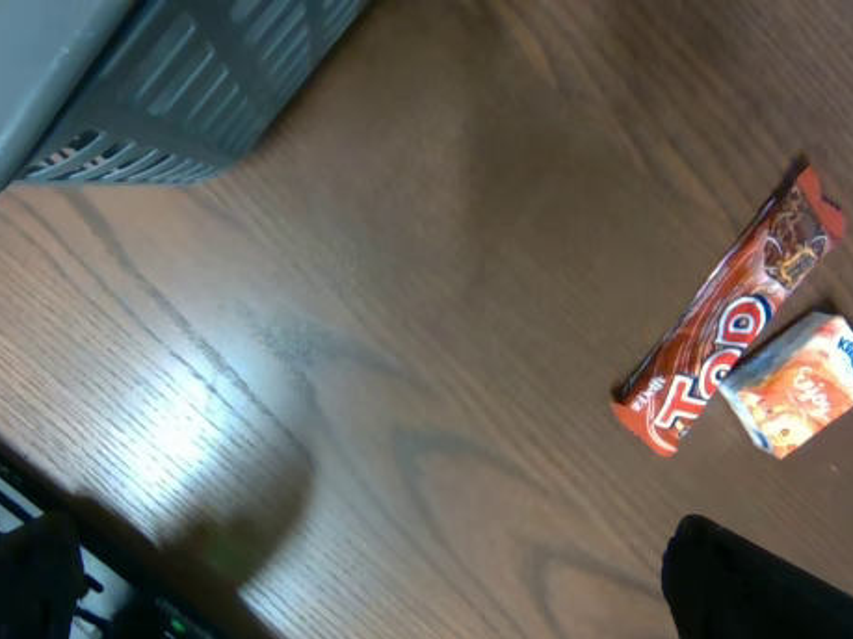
> To get my fingers lined up with the small orange packet at (x=794, y=389), which way and how far do I move sideways? Roughly is fine. Reply in plain English.
Estimate: 24 cm right.
> To get my fingers lined up with the red-brown chocolate bar at (x=794, y=233), which way and how far do I move sideways? Roughly is fine. Reply in plain English.
Estimate: 24 cm right.
> How much further along its pointing direction must the tool tip go to reach the level of the small orange packet at (x=794, y=389)? Roughly is fine. Reply in plain English.
Around 22 cm to go.
> Along the gripper's pointing direction, would the red-brown chocolate bar at (x=794, y=233) lie beyond a 10 cm advance?
Yes
